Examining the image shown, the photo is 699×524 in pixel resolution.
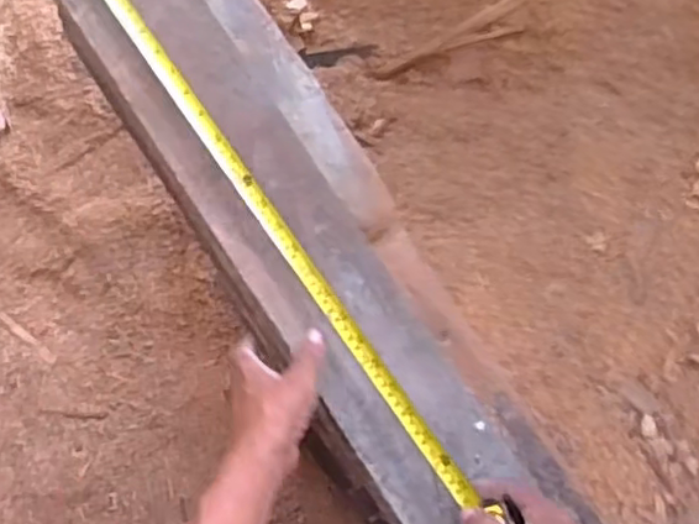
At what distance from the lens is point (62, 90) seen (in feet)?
4.74

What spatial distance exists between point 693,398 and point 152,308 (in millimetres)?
853

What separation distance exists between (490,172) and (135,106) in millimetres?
605

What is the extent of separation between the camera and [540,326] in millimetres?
1047

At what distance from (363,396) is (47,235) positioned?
35.96 inches

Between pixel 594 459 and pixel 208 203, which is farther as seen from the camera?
pixel 594 459

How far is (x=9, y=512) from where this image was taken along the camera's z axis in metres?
1.33

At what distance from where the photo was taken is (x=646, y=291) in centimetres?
106.6

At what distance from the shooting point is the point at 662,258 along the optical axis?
1.10 metres

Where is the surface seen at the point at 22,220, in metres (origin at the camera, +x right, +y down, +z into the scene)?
(-0.609, -0.079, 1.419)

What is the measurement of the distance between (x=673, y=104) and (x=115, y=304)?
91.9 centimetres

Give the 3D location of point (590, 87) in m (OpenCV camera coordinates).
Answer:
(0.335, -0.244, 1.260)

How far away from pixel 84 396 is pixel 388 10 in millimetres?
841

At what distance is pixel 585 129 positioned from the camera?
46.69 inches

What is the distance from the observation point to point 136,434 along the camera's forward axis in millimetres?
1380

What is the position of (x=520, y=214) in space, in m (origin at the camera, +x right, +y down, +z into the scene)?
(0.219, -0.058, 1.130)

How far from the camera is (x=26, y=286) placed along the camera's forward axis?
1.40 metres

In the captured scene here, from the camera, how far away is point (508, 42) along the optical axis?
1.31 meters

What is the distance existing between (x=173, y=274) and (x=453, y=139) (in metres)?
0.52
